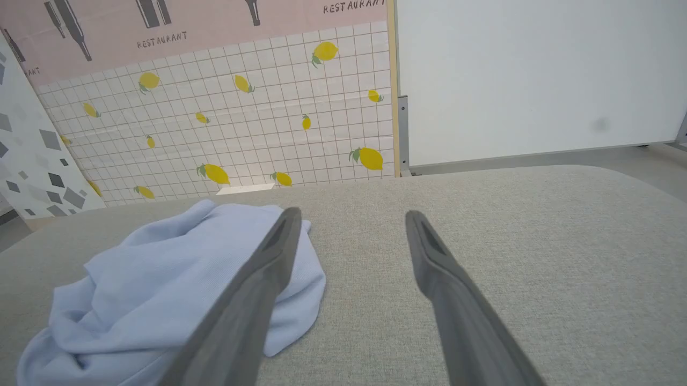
Depth reading at point x=531, y=94? Answer: 88.6 centimetres
Looking at this photo, is point x=322, y=294 farther from the camera than point x=484, y=116? Yes or no? Answer: No
Of point x=471, y=95 and point x=285, y=62, which lies nearer to the camera? Answer: Point x=285, y=62
